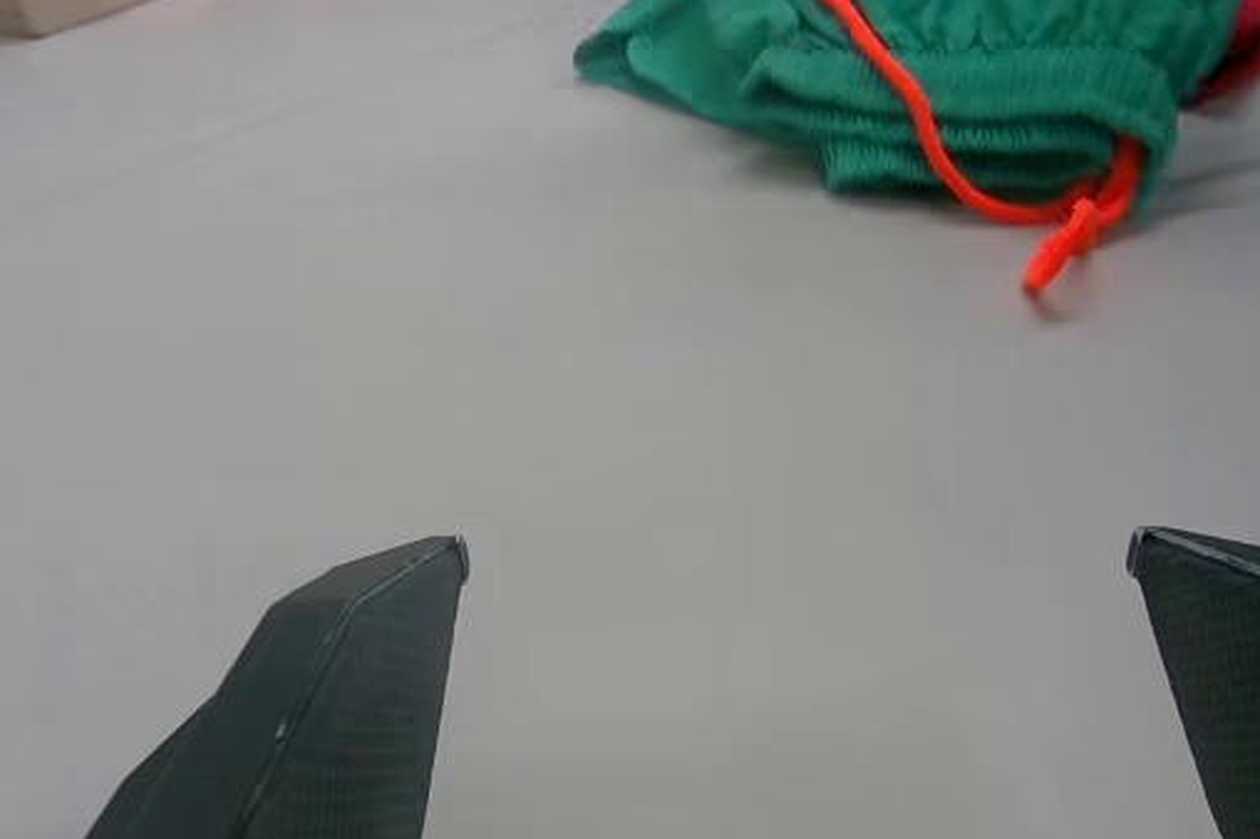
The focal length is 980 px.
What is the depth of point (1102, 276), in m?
0.29
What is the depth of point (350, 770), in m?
0.07
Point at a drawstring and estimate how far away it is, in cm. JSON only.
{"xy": [1092, 207], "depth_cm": 29.6}
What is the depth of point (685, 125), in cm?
39.5
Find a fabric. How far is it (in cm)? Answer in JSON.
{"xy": [1057, 16], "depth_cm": 31.6}
